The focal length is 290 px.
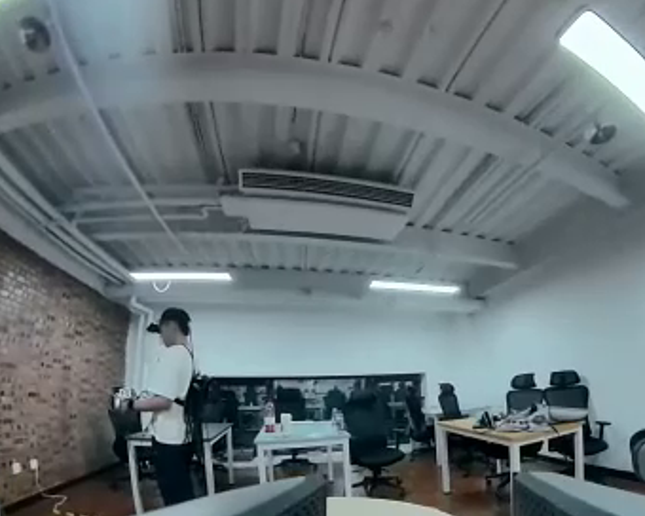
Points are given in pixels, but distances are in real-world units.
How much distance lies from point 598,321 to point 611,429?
1.18 m

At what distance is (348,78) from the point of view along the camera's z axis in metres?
1.70

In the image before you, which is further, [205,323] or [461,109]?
[205,323]

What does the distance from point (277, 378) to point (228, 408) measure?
2.974 feet

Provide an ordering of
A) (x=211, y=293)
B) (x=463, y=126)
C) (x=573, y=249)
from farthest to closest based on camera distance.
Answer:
1. (x=211, y=293)
2. (x=573, y=249)
3. (x=463, y=126)

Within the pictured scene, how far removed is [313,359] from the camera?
4435mm

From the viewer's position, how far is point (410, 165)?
2479mm

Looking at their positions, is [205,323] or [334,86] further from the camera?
[205,323]

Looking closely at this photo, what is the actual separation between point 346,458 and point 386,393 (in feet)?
8.06

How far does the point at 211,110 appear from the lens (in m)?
2.13

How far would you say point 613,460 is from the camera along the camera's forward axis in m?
1.31

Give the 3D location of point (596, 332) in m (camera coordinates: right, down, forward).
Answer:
(2.738, 0.615, 1.955)

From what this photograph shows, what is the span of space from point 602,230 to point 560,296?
940mm

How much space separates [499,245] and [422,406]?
9.166 feet

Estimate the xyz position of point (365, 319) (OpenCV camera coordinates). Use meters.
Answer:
(0.676, 1.003, 4.675)

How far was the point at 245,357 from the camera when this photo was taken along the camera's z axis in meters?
4.42

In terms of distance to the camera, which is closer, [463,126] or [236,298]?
[463,126]

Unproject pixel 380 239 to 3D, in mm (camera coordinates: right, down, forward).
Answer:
(625, -213, 3213)

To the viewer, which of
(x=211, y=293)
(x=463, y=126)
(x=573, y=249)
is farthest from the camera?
(x=211, y=293)

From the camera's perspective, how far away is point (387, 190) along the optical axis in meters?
2.42

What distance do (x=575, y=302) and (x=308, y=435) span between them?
10.366 ft

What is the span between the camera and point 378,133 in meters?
2.23

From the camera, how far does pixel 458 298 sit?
4.32 meters
